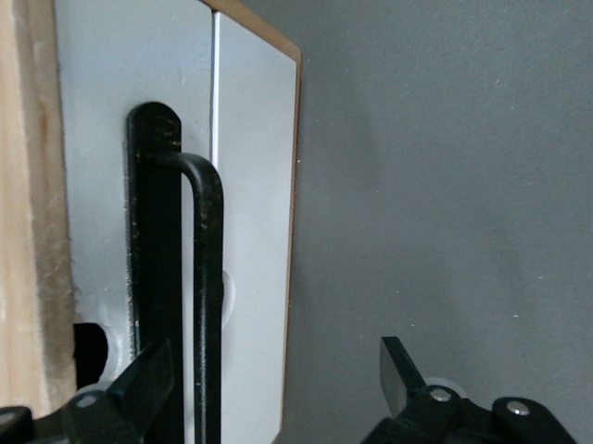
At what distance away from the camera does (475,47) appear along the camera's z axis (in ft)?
0.79

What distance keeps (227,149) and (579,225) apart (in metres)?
0.23

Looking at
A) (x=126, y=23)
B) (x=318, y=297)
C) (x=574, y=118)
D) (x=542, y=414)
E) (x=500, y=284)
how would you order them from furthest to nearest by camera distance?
(x=318, y=297) > (x=500, y=284) > (x=574, y=118) > (x=126, y=23) > (x=542, y=414)

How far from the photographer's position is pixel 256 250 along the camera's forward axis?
0.840ft

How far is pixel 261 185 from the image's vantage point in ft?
0.84

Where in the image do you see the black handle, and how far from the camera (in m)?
[202, 278], 0.152 m

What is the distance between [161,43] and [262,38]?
0.09m

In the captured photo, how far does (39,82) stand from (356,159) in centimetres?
21.5

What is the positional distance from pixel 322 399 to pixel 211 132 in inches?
10.19

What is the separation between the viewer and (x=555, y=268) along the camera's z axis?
241 mm

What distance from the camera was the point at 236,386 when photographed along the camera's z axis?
9.97 inches

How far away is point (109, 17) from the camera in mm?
132

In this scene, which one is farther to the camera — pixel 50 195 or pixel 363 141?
pixel 363 141

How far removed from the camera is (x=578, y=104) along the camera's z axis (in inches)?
8.82

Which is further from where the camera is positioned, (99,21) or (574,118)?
(574,118)

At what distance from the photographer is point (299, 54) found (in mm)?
289

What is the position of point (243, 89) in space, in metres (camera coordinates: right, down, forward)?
(-0.034, -0.083, 0.218)

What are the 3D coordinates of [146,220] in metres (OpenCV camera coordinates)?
(-0.066, -0.002, 0.156)
